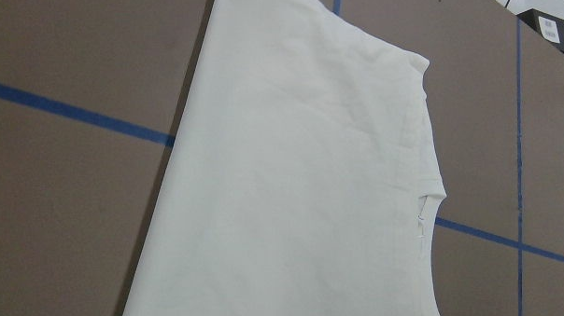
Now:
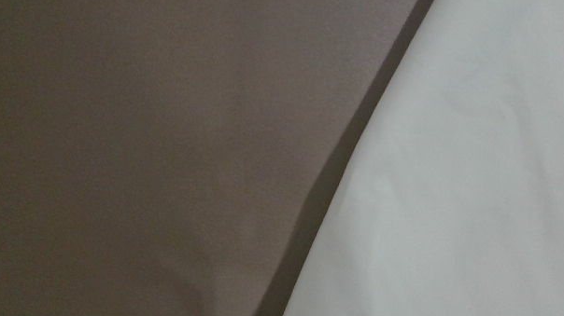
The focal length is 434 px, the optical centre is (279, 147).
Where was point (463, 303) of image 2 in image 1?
out of view
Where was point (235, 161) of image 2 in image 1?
out of view
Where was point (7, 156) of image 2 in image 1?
out of view
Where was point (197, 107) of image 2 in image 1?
out of view
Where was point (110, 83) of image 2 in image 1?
out of view
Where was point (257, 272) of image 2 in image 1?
out of view
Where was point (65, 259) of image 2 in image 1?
out of view
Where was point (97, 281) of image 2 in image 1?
out of view
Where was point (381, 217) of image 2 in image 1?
out of view
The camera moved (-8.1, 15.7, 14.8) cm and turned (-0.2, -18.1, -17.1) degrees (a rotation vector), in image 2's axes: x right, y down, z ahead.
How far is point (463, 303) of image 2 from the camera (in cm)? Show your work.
Match in image 1: out of view, so can't triangulate
Depth ≈ 21.0 cm
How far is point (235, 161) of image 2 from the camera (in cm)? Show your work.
Match in image 1: out of view, so can't triangulate
Depth ≈ 17.7 cm
